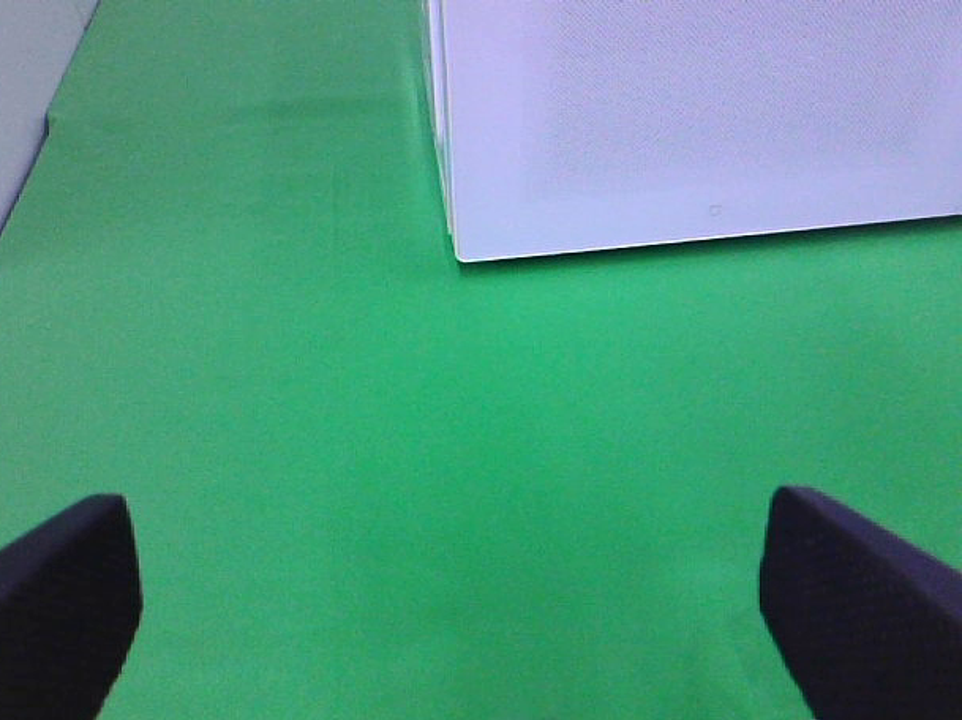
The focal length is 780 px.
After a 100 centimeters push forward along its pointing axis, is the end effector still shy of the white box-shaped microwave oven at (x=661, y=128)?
No
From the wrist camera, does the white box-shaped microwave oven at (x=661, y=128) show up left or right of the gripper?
Right
